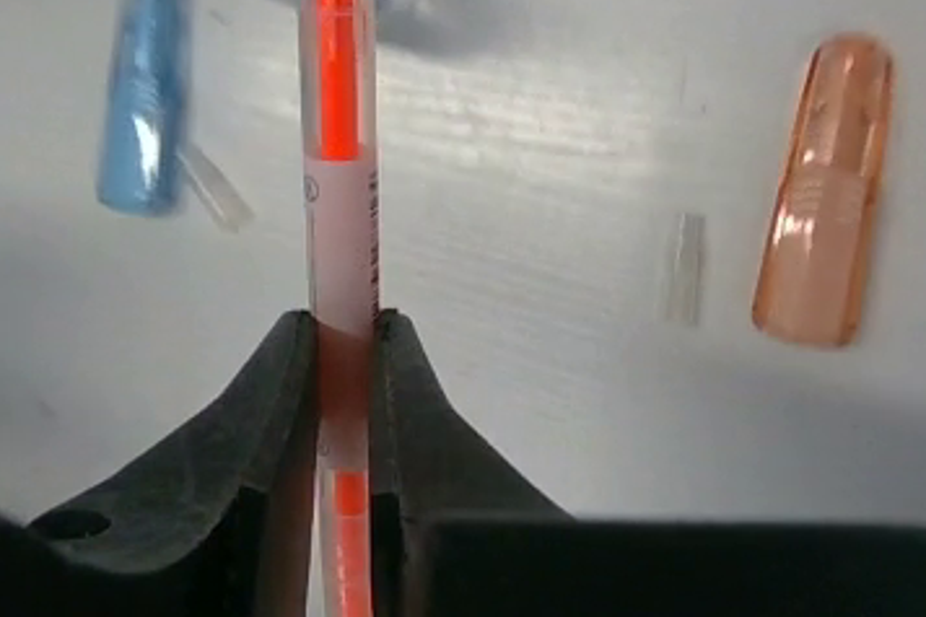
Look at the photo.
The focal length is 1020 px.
What's the straight distance from the orange pen at 338,22 over to the orange capsule at 810,294?
19.5cm.
What's the actual width across the orange capsule at 810,294?
2.4cm.
Could you estimate how far the orange capsule at 810,294 is from the camera?
27.3cm.
how far away is the orange pen at 338,22 from the camera in this shot
12.7cm.
Please estimate the real-world length of the orange capsule at 810,294, taking its longest visible dimension.
8.5cm.
